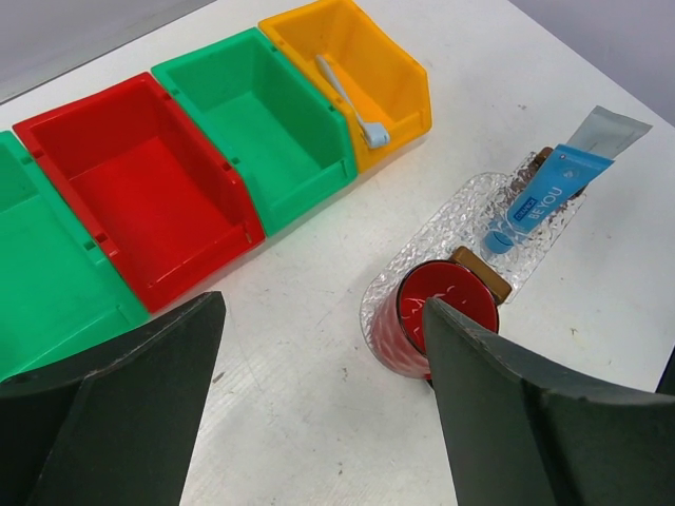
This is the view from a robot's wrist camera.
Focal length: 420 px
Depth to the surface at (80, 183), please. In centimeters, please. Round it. Looks like 39 cm.
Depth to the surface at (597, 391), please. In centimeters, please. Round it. Looks like 7 cm.
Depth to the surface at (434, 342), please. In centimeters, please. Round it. Looks like 13 cm.
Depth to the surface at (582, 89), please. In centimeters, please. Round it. Looks like 62 cm.
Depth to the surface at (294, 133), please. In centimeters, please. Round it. Looks like 46 cm.
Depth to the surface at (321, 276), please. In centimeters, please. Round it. Looks like 42 cm.
